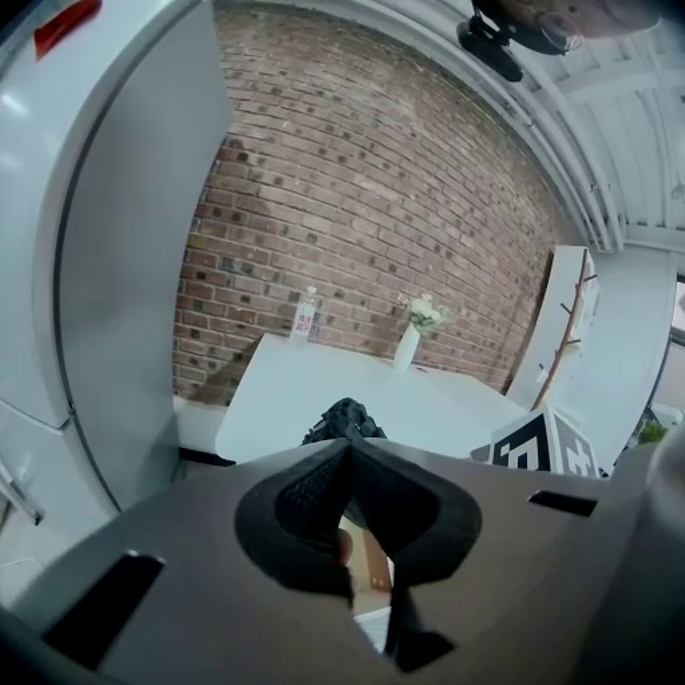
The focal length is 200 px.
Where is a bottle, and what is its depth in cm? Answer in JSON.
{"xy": [304, 320], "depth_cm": 67.6}
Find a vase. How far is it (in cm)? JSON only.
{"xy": [411, 339], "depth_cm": 77.7}
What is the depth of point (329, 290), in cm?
78.2
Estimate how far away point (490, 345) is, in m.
1.158
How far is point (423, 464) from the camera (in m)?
0.071
